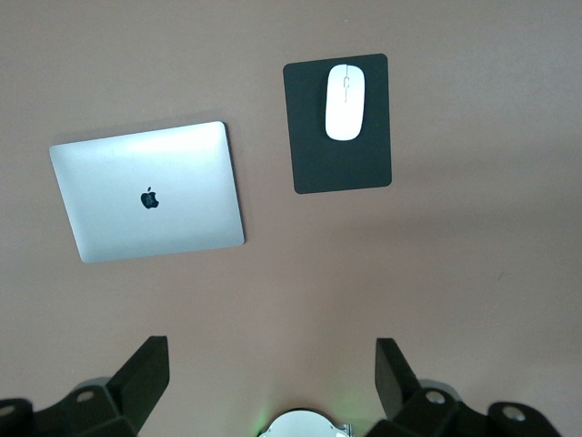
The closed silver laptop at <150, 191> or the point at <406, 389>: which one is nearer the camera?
The point at <406, 389>.
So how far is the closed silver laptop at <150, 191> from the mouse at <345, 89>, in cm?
Around 36.2 cm.
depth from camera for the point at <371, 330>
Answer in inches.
Around 26.1 in.
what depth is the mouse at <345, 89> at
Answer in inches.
Around 21.0 in.
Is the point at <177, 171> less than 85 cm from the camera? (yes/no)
Yes.
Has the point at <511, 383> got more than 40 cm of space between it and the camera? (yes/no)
Yes.
